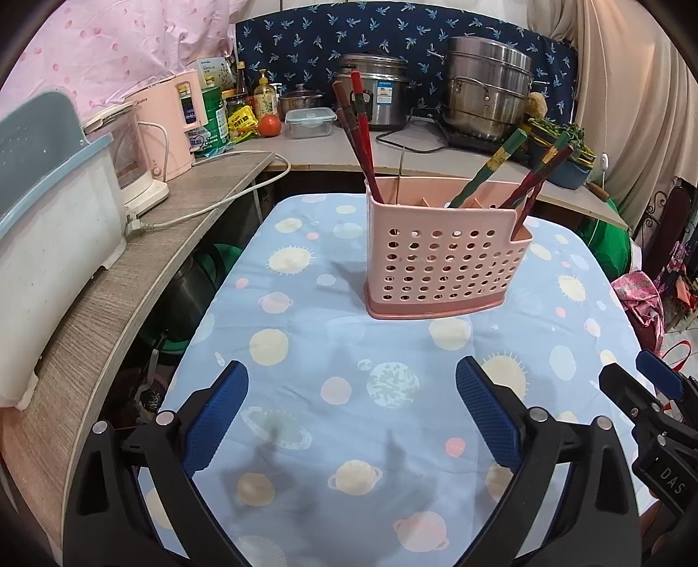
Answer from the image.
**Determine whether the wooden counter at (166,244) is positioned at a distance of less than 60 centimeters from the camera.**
Yep.

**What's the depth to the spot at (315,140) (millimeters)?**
About 686 millimeters.

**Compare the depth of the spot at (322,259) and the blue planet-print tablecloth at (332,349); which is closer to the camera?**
The blue planet-print tablecloth at (332,349).

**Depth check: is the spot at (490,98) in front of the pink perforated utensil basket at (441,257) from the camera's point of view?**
Nope.

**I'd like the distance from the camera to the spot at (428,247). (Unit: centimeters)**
About 23.6 centimeters.

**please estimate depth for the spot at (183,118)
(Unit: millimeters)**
About 447 millimeters.

